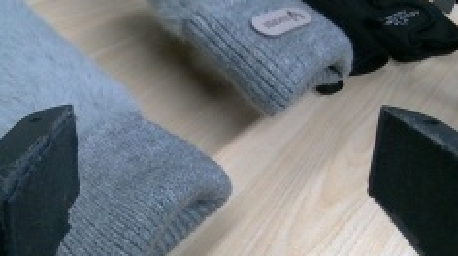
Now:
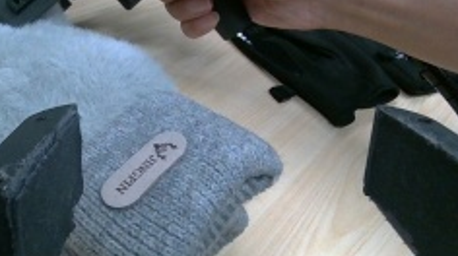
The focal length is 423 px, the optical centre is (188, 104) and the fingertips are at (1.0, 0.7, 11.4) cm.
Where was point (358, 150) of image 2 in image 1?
[347, 117]
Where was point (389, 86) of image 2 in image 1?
[378, 51]
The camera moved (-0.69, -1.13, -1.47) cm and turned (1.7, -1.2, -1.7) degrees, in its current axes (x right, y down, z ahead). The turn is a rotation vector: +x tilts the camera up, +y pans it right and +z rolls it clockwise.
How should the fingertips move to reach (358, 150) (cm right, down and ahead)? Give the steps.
Same point in image 1: (347, 117)
Lens distortion: small
Without the rotation = (347, 117) rotated by (-1.7, 1.2, 1.7) degrees = (357, 135)
Parallax in y = 135 - 150 = -15 px
Pixels from centre = 135 - 104 = 31 px
Depth = (focal length × move down - pixels from centre × move ahead) / parallax = (423 × (-1.13) - 31 × (-1.47)) / (-15) = (-477.99 - (-45.57)) / (-15) = -432.42 / (-15) = 28.8 cm
Right of the camera = (x - centre x) × depth / focal length = (358 - 188) × 28.8 / 423 = 11.6 cm
Down from the camera = (y - centre y) × depth / focal length = (150 - 104) × 28.8 / 423 = 3.1 cm
From the fingertips = (right, down, depth) - fingertips = (11.6, 3.1, 28.8) - (1.0, 0.7, 11.4) = (10.6, 2.4, 17.4) cm
Would the fingertips close on that exact spot? no
